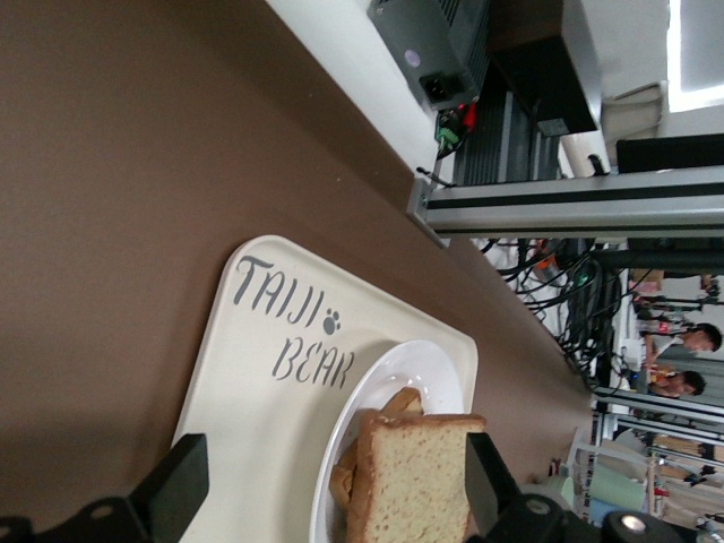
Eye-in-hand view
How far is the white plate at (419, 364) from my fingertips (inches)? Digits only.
9.3
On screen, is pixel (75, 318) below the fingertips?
no
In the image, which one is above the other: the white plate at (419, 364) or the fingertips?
the white plate at (419, 364)
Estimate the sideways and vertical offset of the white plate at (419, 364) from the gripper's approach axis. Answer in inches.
2.3 right; 1.4 down
